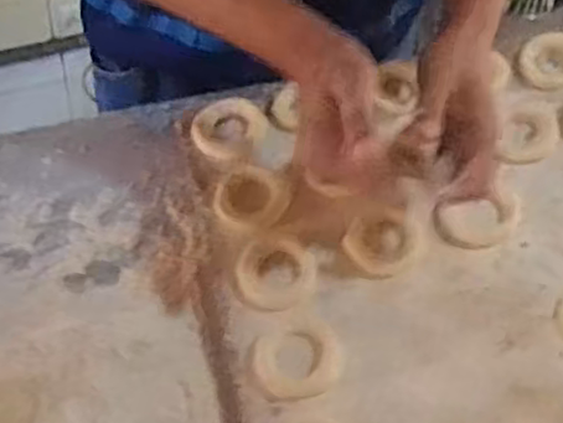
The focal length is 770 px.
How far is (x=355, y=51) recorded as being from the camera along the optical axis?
548mm

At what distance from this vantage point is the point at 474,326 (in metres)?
0.59

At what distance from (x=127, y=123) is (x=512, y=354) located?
1.380ft

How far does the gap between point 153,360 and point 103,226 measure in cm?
15.5

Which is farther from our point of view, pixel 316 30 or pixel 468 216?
pixel 468 216

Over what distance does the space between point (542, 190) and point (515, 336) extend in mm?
158

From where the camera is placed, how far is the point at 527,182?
2.219 ft

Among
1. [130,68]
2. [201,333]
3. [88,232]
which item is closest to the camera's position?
[201,333]

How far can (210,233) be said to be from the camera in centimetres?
66.4

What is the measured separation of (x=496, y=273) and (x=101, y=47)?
1.582 ft

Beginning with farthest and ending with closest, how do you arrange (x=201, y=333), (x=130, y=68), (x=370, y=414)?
(x=130, y=68) → (x=201, y=333) → (x=370, y=414)

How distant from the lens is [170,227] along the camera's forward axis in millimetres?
699

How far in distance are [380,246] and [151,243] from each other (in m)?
0.20

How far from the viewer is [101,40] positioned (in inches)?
33.08

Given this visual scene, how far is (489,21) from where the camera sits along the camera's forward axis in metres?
0.61

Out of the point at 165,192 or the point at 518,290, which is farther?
the point at 165,192

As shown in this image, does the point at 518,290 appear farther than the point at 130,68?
No

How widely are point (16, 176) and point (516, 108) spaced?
46.7 centimetres

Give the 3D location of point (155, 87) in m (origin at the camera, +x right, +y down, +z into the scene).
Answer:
(-0.135, -0.133, 0.859)

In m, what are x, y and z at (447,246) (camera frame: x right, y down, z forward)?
(0.137, 0.029, 0.628)

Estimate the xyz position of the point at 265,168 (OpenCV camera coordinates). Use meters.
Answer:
(-0.013, -0.038, 0.695)

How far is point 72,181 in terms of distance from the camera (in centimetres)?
72.5

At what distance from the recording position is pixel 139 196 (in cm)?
71.6
